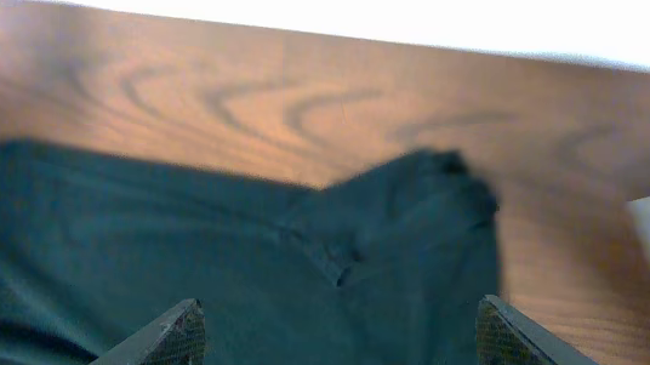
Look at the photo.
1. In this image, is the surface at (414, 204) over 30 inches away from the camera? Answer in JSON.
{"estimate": false}
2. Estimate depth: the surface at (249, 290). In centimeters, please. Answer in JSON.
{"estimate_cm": 33.6}
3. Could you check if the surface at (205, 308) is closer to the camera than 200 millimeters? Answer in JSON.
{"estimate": false}
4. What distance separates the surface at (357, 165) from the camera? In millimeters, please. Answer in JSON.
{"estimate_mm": 355}
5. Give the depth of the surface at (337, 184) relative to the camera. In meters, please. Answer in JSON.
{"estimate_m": 0.353}
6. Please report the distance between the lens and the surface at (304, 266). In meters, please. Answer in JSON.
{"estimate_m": 0.333}
